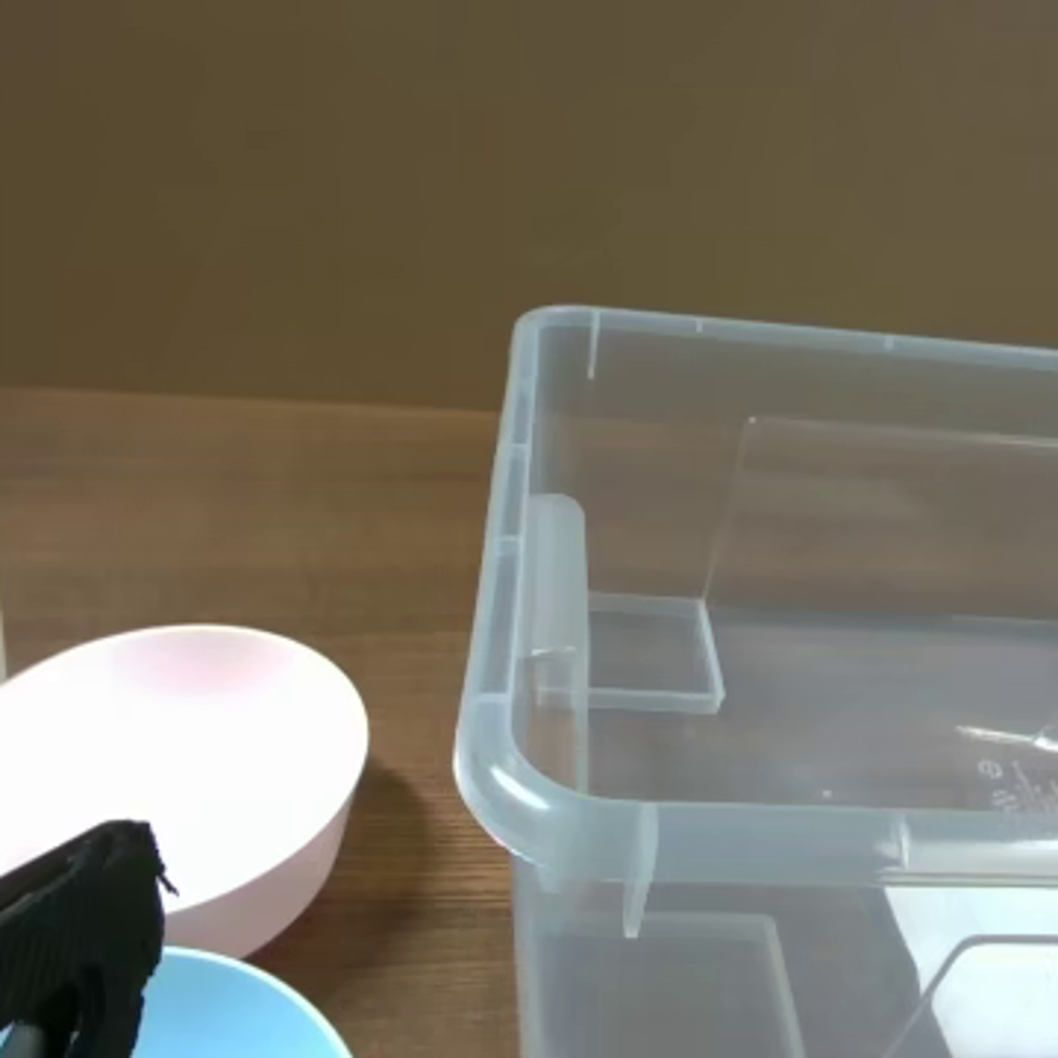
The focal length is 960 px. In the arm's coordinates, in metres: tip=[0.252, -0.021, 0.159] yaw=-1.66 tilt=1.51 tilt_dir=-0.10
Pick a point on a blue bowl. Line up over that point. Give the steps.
Blue bowl: at (221, 1009)
Where the gripper would land: below the picture
Error right in the picture ≈ -0.075 m
Error up in the picture ≈ 0.068 m
Picture right, in the arm's axes = (cos(yaw), sin(yaw)) = (cos(-1.66), sin(-1.66)) = (-0.089, -0.996)
Picture up, in the arm's axes = (-sin(yaw), cos(yaw)) = (0.996, -0.089)
Move = error right · picture right + error up · picture up = -0.075 · (-0.089, -0.996) + 0.068 · (0.996, -0.089) = (0.074, 0.069) m
New position = tip + move = (0.252, -0.021) + (0.074, 0.069) = (0.326, 0.048) m
Length of the move = √(0.074² + 0.069²) = 0.101 m
Lined up before the move (within 0.02 m)? 0.101 ≥ 0.02, so no
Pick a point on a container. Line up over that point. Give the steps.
Container: at (938, 601)
Where the gripper would land: below the picture
Error right in the picture ≈ 0.167 m
Error up in the picture ≈ 0.307 m
Picture right, in the arm's axes = (cos(yaw), sin(yaw)) = (cos(-1.66), sin(-1.66)) = (-0.089, -0.996)
Picture up, in the arm's axes = (-sin(yaw), cos(yaw)) = (0.996, -0.089)
Move = error right · picture right + error up · picture up = 0.167 · (-0.089, -0.996) + 0.307 · (0.996, -0.089) = (0.291, -0.194) m
New position = tip + move = (0.252, -0.021) + (0.291, -0.194) = (0.543, -0.215) m
Length of the move = √(0.291² + (-0.194)²) = 0.350 m
Lined up before the move (within 0.02 m)? 0.350 ≥ 0.02, so no
